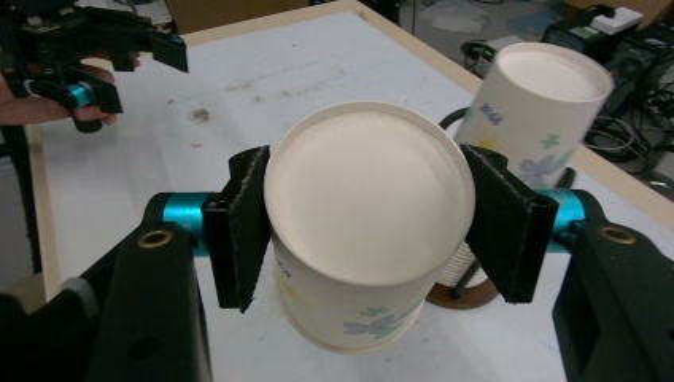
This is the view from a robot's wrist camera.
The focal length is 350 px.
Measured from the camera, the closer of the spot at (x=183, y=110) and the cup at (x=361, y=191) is the cup at (x=361, y=191).
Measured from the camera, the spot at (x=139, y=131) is 40.5cm away.
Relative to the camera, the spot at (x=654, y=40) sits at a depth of 132.7cm.
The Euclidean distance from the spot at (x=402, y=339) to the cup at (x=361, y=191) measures 21.0cm.
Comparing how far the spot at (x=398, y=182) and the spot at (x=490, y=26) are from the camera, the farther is the spot at (x=490, y=26).
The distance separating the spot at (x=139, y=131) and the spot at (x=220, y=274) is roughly 39.6cm.
